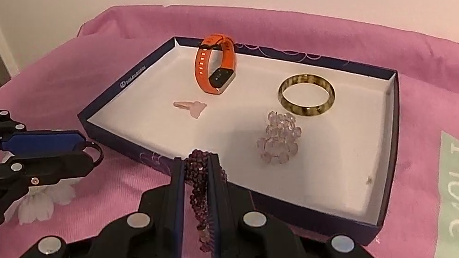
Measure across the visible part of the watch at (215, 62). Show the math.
Real size ≈ 6.6 cm
Edges: (211, 93), (219, 34)
Size in the image = √((219 − 211)² + (93 − 34)²) = 60 px
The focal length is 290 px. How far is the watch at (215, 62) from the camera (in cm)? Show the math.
Depth = focal length × real size / size in the image = 290 × 6.6 / 60 = 31.9 cm
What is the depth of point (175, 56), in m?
0.406
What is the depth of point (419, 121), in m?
0.220
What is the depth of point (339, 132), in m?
0.242
